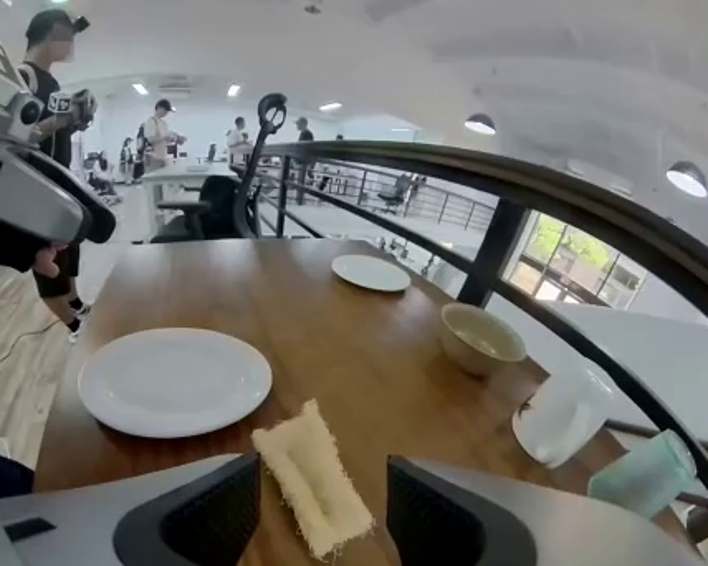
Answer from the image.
**In this image, which is closer: the sponge at (306, 469) or the spot at (214, 245)?**
The sponge at (306, 469)

**Check if the spot at (416, 325) is closer to camera than the spot at (194, 310). True or false?**
False

**Need depth of the spot at (123, 239) from the camera. I need it in millimetres. No need to be exact.**
2203 mm

**Looking at this photo, what's the depth of the spot at (225, 316) (millimetres)? No need to be exact.**
286 mm

**Tell me the distance from the viewpoint to the spot at (391, 290). I need it in millimetres. No need to be exact.**
436 mm

**How far is the sponge at (306, 469) from the spot at (123, 239) (millimetres)? No need to be exact.**
3332 mm

**How distant is the spot at (214, 245) from the spot at (391, 290) (millimetres)? No need to be exact.**
366 mm

**the depth at the spot at (450, 124) (millimetres)? No need to be exact.**
4144 mm

